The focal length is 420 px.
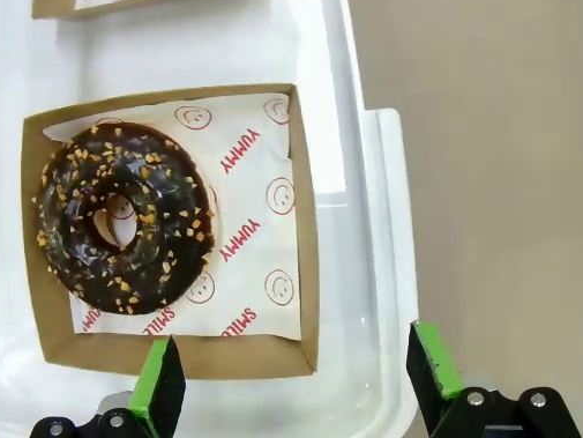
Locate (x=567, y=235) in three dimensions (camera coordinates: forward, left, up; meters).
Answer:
(0.209, -0.163, -0.010)

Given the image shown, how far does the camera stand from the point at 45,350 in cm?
18.5

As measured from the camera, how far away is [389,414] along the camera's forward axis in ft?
0.638

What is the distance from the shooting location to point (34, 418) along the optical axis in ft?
0.672

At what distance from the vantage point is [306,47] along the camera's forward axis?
195 millimetres

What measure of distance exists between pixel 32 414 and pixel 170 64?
0.225 m

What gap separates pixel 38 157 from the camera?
184 mm

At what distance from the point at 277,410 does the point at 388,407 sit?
0.058m

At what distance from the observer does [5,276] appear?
8.11 inches

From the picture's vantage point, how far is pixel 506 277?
8.31 inches

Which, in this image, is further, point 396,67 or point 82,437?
point 396,67

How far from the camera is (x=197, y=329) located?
205 millimetres

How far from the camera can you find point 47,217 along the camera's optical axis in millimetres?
178

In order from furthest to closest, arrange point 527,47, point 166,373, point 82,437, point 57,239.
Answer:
point 527,47
point 57,239
point 166,373
point 82,437

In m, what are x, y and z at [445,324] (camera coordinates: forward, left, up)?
(0.213, -0.084, -0.057)

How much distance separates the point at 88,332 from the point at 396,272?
164 mm

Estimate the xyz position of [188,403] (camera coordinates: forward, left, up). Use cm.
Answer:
(20.6, 5.5, -10.0)

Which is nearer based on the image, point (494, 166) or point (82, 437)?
point (82, 437)

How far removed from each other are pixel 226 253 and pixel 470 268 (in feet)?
0.423

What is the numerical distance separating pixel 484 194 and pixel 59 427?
0.704ft

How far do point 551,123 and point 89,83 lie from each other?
0.262m

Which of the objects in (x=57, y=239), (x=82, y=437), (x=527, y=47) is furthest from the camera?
(x=527, y=47)

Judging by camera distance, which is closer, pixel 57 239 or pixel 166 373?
pixel 166 373
